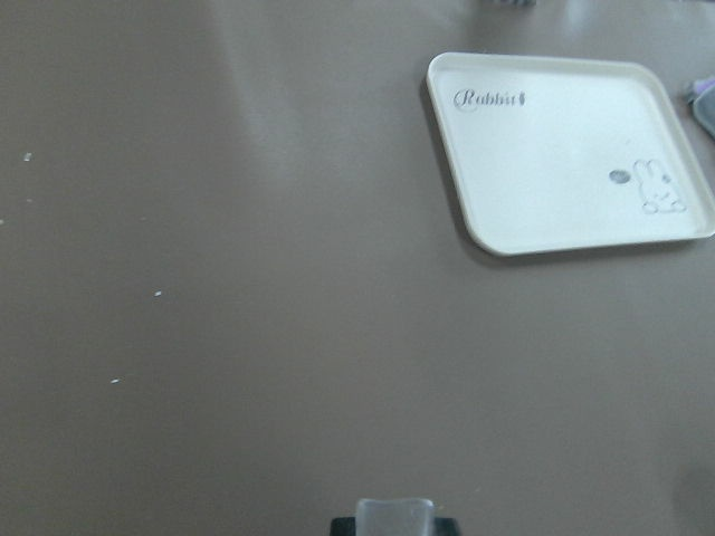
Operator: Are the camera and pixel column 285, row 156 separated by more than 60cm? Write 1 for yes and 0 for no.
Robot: 0
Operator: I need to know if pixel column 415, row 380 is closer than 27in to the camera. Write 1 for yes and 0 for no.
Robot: 1
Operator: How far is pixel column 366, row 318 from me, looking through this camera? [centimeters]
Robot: 40.8cm
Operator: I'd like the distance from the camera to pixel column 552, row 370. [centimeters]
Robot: 43.8cm
